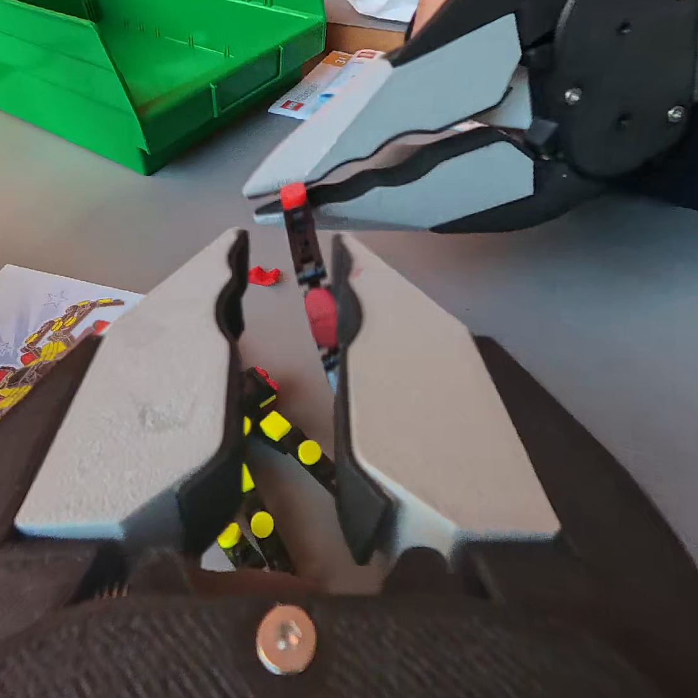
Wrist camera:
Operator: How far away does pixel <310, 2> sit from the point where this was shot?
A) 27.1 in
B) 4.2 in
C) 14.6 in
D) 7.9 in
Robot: C)
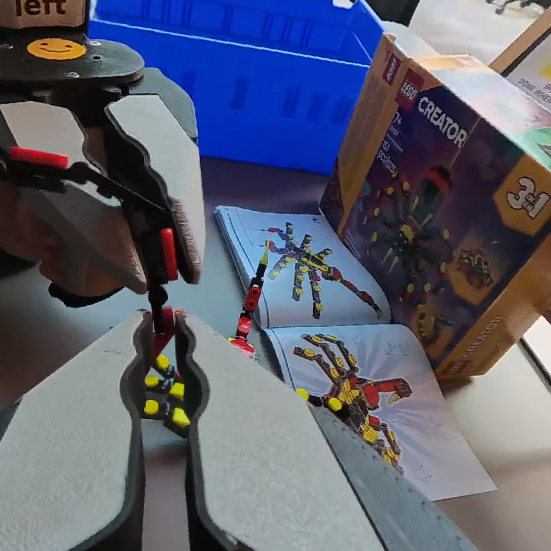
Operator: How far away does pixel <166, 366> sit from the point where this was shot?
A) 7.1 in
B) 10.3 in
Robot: B)
